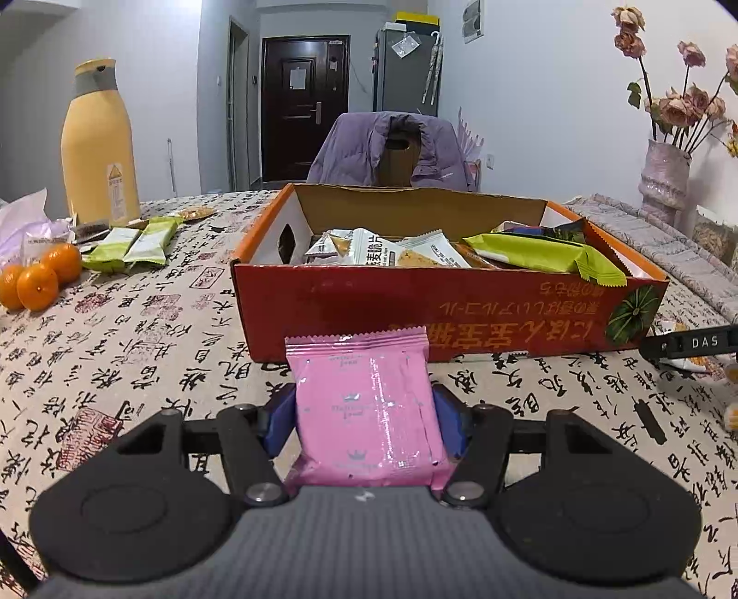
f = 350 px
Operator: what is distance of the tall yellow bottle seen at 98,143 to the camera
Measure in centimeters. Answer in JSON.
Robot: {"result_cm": 37.7}
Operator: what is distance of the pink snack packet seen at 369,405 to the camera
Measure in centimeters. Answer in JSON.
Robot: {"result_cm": 13.6}
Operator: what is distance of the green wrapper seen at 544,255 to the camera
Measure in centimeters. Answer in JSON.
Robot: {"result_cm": 21.9}
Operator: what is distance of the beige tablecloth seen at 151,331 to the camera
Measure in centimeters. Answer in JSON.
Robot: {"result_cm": 23.6}
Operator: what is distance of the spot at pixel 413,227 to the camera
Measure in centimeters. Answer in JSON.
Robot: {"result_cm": 40.6}
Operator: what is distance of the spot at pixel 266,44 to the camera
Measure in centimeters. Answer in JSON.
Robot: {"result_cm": 350.8}
